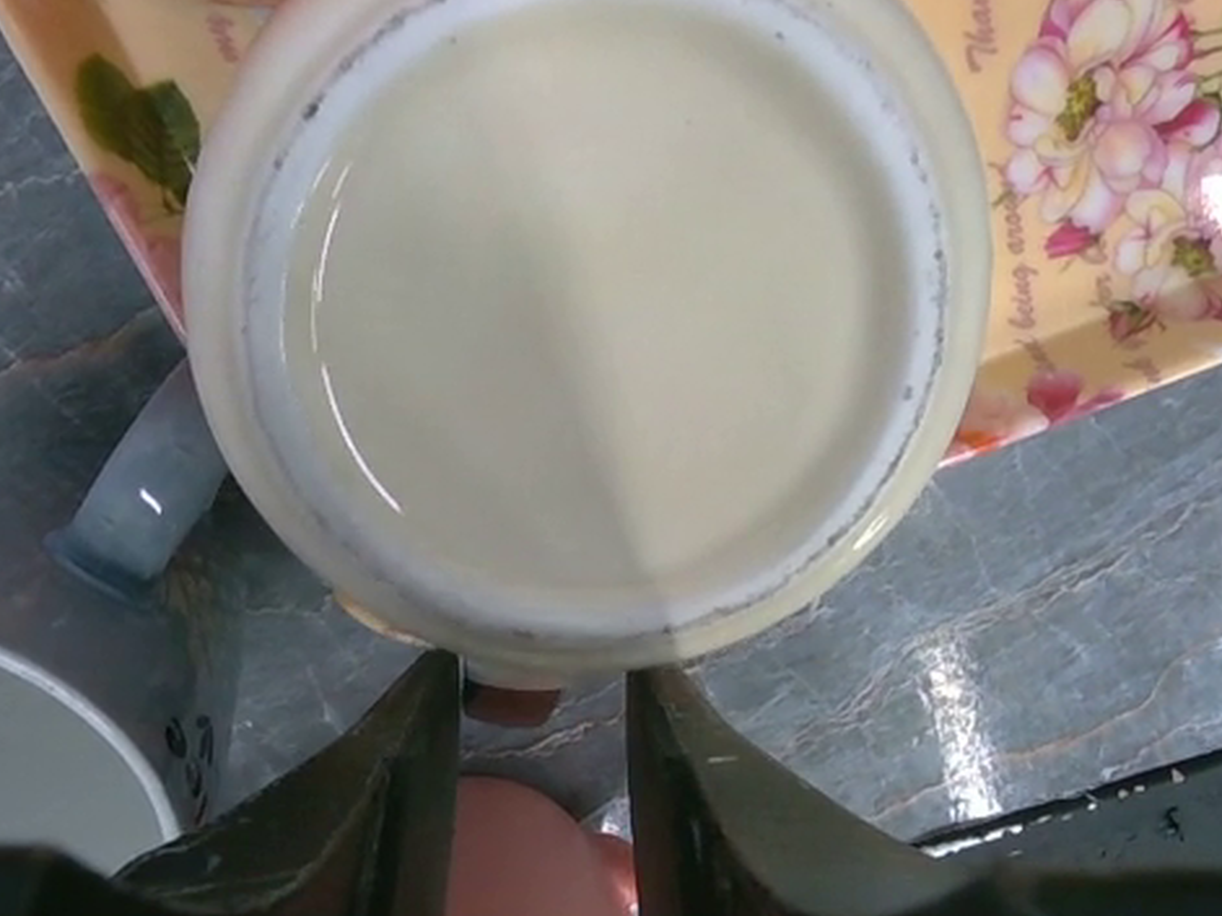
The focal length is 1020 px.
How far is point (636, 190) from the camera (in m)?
0.089
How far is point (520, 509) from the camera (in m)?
0.095
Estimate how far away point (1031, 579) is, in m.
0.220
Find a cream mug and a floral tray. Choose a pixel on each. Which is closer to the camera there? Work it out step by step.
Cream mug: pixel (587, 240), depth ≈ 9.0 cm
Floral tray: pixel (1166, 73), depth ≈ 17.3 cm
Depths: 9.0 < 17.3
Closer to the camera: cream mug
